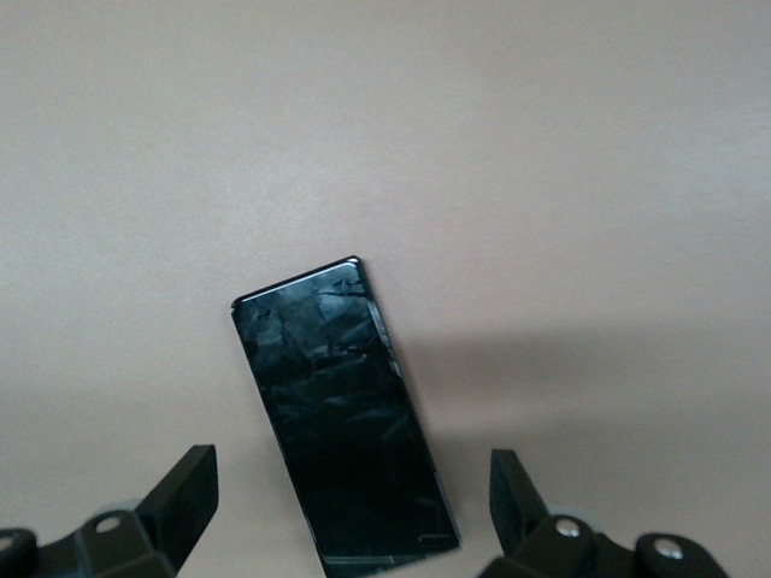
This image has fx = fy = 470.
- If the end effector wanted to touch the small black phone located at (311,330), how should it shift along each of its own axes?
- Left 1.1in, then up 1.2in, then forward 3.0in.
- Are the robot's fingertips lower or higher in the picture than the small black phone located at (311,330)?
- Lower.
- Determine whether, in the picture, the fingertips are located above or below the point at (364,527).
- Above.
